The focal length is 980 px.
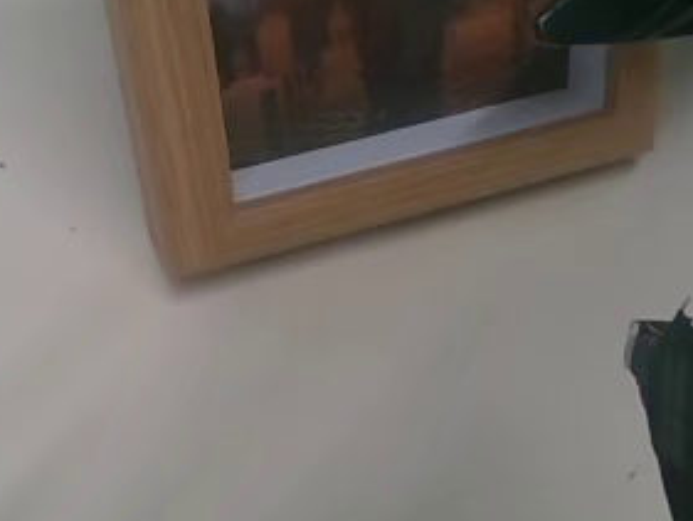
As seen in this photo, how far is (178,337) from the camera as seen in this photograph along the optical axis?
0.723 feet

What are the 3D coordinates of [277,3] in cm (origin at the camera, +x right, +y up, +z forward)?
(-1.5, 5.4, 20.3)

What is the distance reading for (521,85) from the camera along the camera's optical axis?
233mm

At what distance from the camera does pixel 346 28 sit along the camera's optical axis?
0.695ft

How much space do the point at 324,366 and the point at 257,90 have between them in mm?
62

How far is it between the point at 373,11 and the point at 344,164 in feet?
0.114

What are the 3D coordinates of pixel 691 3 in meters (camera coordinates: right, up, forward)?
(0.069, 0.052, 0.207)

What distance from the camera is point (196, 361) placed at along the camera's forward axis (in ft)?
0.710

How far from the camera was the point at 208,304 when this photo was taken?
0.741ft

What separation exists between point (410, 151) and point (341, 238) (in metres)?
0.028

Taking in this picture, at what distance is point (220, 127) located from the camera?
206 mm

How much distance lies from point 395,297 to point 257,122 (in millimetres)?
52

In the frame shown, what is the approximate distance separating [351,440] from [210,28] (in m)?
0.089

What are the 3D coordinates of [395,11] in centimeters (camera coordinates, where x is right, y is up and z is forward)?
(1.0, 5.4, 21.4)

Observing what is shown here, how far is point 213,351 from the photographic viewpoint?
218 millimetres

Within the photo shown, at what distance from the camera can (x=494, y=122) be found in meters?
0.232

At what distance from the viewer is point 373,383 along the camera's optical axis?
0.214m

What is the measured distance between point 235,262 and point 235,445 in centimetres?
4.4
